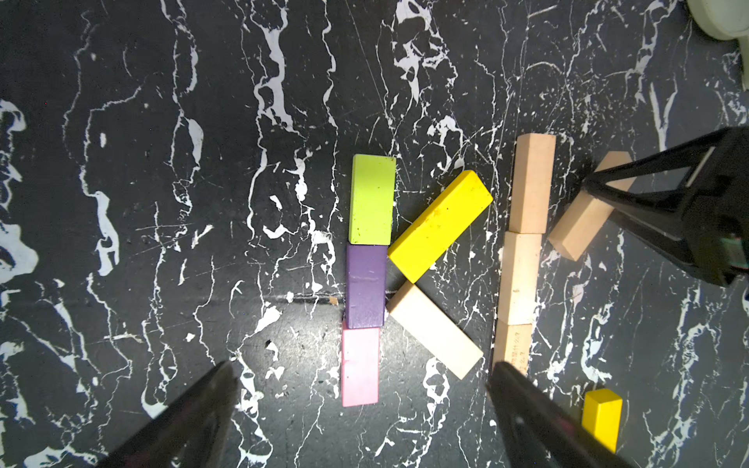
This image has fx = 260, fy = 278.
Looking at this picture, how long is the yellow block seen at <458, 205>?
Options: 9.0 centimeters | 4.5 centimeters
9.0 centimeters

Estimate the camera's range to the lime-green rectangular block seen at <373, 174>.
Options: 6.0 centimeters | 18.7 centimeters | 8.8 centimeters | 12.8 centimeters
18.7 centimeters

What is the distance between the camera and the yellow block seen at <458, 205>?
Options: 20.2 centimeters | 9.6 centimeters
20.2 centimeters

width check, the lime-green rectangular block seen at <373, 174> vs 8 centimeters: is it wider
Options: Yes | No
No

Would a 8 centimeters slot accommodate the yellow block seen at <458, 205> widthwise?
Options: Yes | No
Yes

